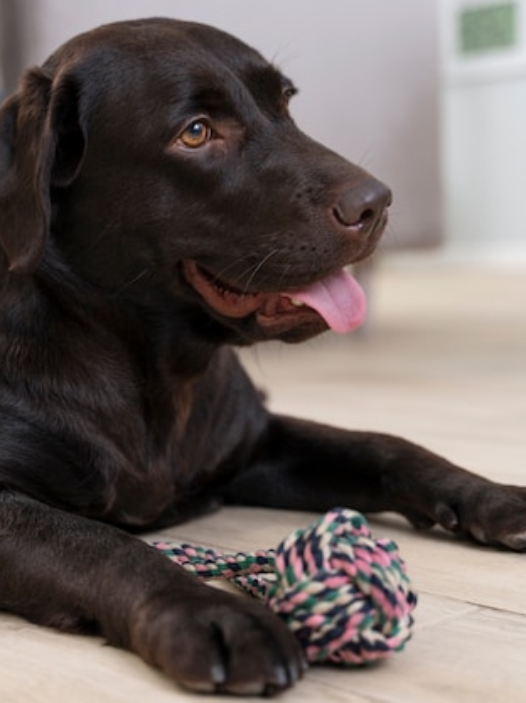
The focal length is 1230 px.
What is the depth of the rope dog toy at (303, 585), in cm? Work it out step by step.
Opposite edges: (150, 542), (410, 637)
Actual size ≈ 24.4 cm
Size in pixels = √((410 − 150)² + (637 − 542)²) = 277 px
Distance = focal length × actual size / size in pixels = 1230 × 24.4 / 277 = 108.3 cm
